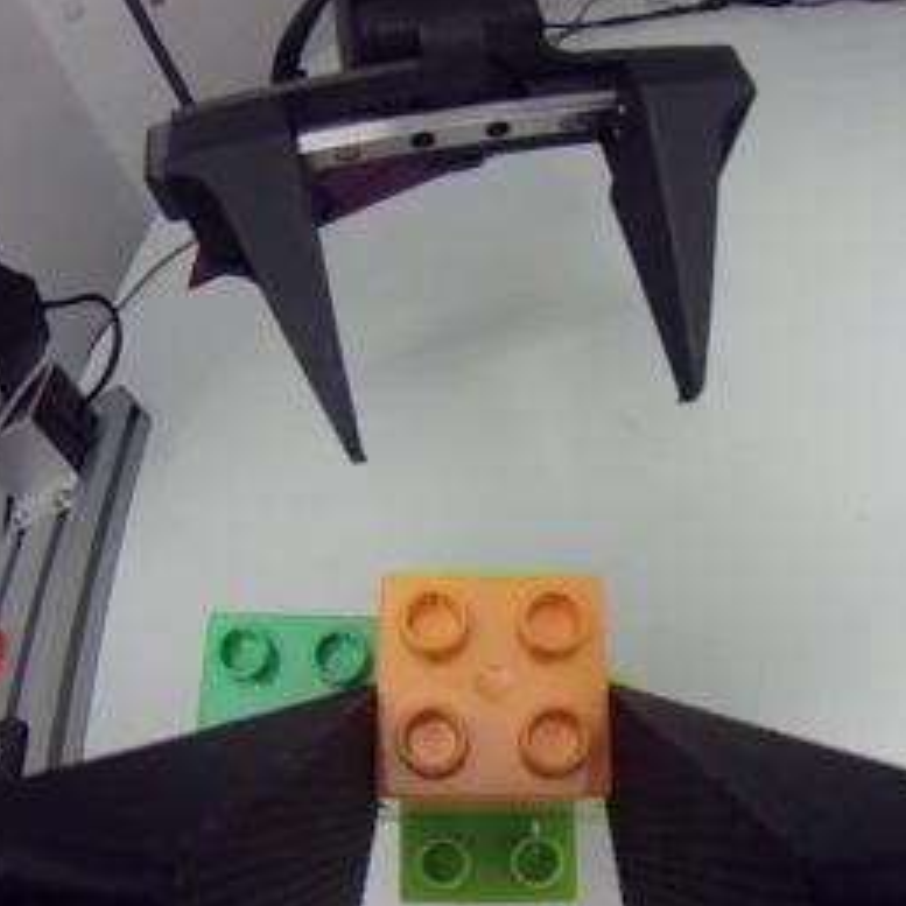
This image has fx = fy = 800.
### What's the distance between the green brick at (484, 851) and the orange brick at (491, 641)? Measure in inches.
It comes to 1.8 inches.

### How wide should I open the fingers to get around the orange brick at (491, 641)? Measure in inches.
My estimate is 1.3 inches.

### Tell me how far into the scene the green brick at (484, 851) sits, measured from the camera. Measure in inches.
I'd estimate 5.1 inches.

